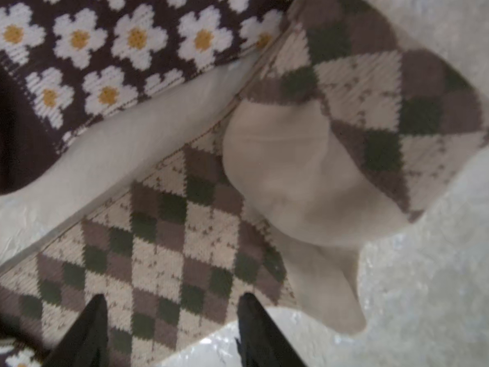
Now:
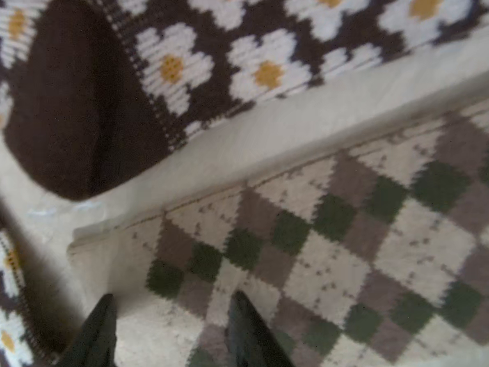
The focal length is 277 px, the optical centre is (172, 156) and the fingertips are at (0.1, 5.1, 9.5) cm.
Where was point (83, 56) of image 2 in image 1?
out of view
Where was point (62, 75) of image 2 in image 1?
out of view
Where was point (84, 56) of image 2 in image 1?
out of view
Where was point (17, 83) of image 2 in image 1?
out of view
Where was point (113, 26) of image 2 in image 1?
[9, 73]
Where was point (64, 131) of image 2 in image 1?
out of view
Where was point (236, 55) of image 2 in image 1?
[87, 85]
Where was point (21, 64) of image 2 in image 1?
out of view
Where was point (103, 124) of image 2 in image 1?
[5, 140]
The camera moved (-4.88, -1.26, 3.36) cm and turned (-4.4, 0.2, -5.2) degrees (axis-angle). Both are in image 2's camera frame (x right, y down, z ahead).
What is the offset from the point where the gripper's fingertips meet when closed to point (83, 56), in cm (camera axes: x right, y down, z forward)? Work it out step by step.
Same point in image 1: out of view, so can't triangulate
Depth ~ 7.6 cm
Right of the camera ~ -2.4 cm
Down from the camera ~ -2.5 cm
Offset = (right, down, depth) - fingertips = (-2.4, -2.5, 7.6) - (0.1, 5.1, 9.5) = (-2.5, -7.6, -1.9) cm
Would closing now pinch that exact spot? no
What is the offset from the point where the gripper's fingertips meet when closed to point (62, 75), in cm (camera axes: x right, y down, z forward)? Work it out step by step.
Same point in image 1: out of view, so can't triangulate
Depth ~ 7.5 cm
Right of the camera ~ -3.0 cm
Down from the camera ~ -2.0 cm
Offset = (right, down, depth) - fingertips = (-3.0, -2.0, 7.5) - (0.1, 5.1, 9.5) = (-3.1, -7.1, -2.0) cm
Would closing now pinch that exact spot? no
